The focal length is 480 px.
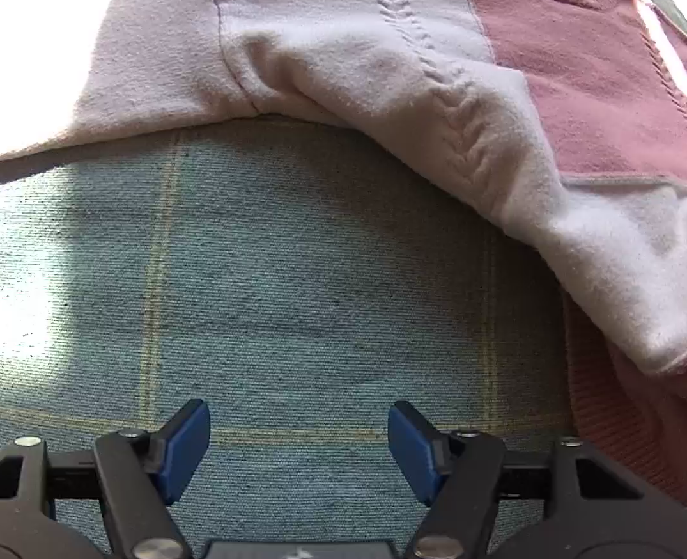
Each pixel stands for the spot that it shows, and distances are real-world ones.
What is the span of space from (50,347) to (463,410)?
19.3 centimetres

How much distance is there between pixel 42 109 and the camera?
0.206 meters

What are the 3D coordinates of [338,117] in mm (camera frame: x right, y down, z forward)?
(-1, -75, 213)

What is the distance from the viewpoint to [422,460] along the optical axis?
0.099 metres

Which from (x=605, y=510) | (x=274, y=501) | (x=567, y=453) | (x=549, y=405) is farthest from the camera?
(x=549, y=405)

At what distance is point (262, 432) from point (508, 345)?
12.5 centimetres

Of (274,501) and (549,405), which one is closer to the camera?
(274,501)

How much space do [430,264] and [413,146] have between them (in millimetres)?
57

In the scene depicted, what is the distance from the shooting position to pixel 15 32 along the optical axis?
21.7cm

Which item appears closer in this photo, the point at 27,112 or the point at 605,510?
the point at 605,510

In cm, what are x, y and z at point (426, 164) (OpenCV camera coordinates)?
(3.7, -5.1, 20.5)

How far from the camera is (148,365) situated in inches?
7.54

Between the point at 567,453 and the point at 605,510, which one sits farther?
the point at 567,453

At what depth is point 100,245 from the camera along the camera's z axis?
0.654 feet

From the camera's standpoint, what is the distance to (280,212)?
0.716 feet

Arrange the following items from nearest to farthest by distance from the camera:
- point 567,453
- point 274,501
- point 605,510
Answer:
point 605,510
point 567,453
point 274,501

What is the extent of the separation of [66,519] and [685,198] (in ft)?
1.056

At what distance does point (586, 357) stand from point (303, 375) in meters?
0.141

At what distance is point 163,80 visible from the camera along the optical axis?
0.698ft

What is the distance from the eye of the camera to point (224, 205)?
214mm

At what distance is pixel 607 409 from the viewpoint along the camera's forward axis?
206 millimetres

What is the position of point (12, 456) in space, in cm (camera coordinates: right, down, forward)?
(-6.5, 3.5, 7.3)

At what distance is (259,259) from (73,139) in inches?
4.46
